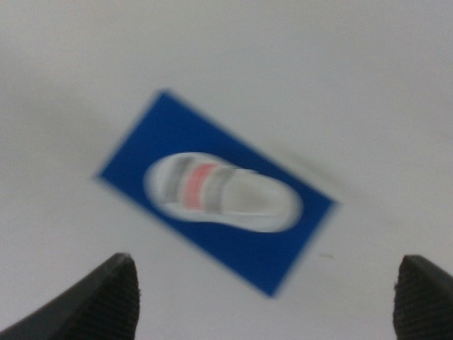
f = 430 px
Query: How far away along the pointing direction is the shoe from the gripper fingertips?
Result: That'd be 22.8 cm.
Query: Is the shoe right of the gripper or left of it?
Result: Going by the photo, left.
